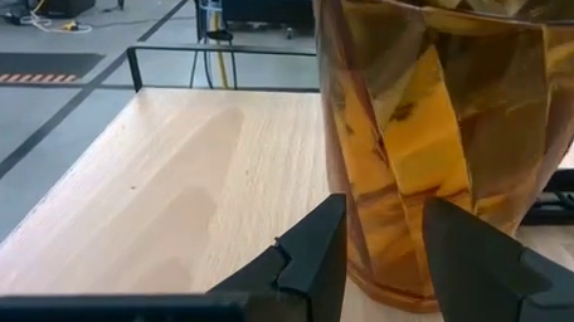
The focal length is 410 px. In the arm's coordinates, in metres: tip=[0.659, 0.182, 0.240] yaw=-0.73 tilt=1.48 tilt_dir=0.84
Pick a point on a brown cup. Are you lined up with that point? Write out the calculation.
Brown cup: pixel (472, 111)
Going straight down, the gripper lands at: (387, 211)
Gap right in the image ≈ 0.019 m
Gap up in the image ≈ 0.000 m
Image right, in the arm's axes = (cos(yaw), sin(yaw)) = (cos(-0.73), sin(-0.73)) = (0.745, -0.667)
Image up, in the arm's axes = (-sin(yaw), cos(yaw)) = (0.667, 0.745)
Move = gap right * image right + gap up * image up = 0.019 * (0.745, -0.667) + 0.000 * (0.667, 0.745) = (0.014, -0.013) m
Target = tip + move = (0.659, 0.182) + (0.014, -0.013) = (0.673, 0.169) m
Length of the move = sqrt(0.014^2 + (-0.013)^2) = 0.019 m
Lined up (within 0.02 m)? 0.019 < 0.02, so yes
